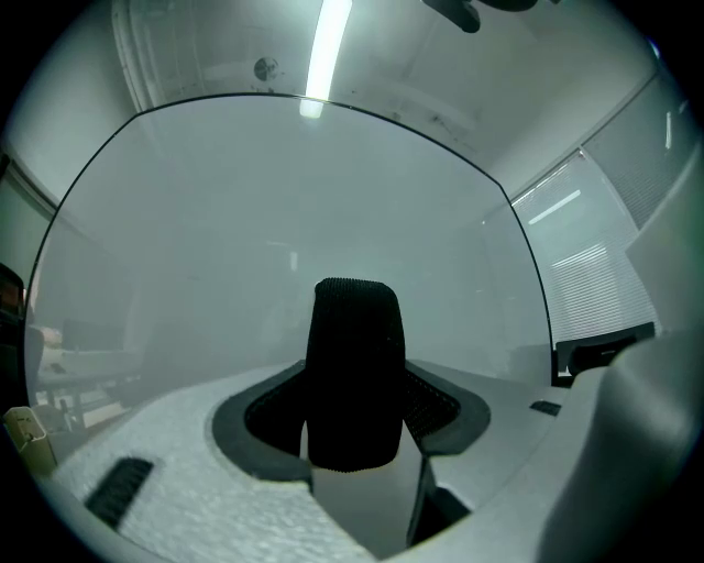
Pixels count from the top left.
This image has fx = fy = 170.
The distance between the camera and the whiteboard @ (276, 221) comes out to 13 cm.
The distance between the camera and the spot at (282, 203) comes out to 14 cm.
The distance between the camera and the spot at (482, 367) comes out to 15 cm.
The distance between the camera and the spot at (369, 227) comes out to 16 cm.
The distance between the camera and the spot at (384, 265) comes out to 15 cm.
The distance between the camera and the spot at (454, 229) comes out to 21 cm.
The spot at (202, 339) has a depth from the camera of 9 cm.
